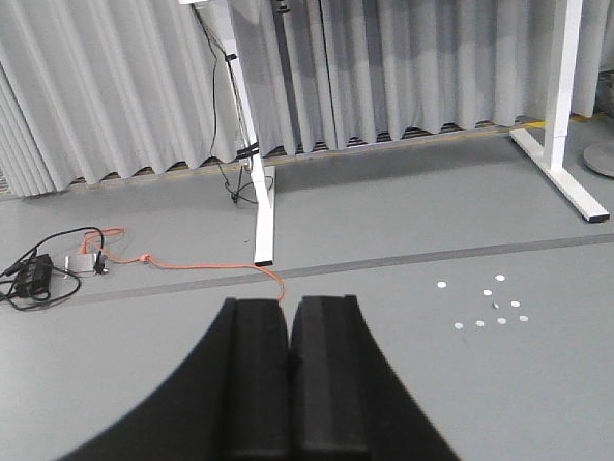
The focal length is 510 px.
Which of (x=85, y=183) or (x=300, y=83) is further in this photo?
(x=85, y=183)

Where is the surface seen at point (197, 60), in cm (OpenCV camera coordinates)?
(-44.2, -68.5, 202.3)

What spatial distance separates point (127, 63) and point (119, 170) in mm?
489

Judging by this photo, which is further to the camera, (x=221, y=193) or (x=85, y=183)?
(x=85, y=183)

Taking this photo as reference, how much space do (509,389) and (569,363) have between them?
0.159 metres

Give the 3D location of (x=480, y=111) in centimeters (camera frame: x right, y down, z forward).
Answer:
(74.4, -51.1, 220.5)

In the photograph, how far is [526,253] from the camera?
1538mm

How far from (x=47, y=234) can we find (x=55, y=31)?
81.2 cm

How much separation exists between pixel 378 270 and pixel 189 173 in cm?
110.7

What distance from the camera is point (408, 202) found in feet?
6.082

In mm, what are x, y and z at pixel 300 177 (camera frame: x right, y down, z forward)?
(-26, -220, 2132)

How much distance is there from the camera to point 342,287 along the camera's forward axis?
1.511 metres

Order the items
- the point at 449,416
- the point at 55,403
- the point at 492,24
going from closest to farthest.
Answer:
the point at 449,416 < the point at 55,403 < the point at 492,24

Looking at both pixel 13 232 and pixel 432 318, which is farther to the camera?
pixel 13 232

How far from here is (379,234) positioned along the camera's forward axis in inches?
67.36

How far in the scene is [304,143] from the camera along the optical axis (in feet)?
7.281

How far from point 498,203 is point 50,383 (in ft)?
4.831

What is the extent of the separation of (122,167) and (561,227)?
1.754 metres

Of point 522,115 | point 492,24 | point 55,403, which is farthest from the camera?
point 522,115

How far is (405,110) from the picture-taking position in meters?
2.180

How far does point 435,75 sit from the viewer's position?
6.815 ft

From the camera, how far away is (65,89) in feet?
6.901

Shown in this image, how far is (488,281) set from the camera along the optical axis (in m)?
1.462
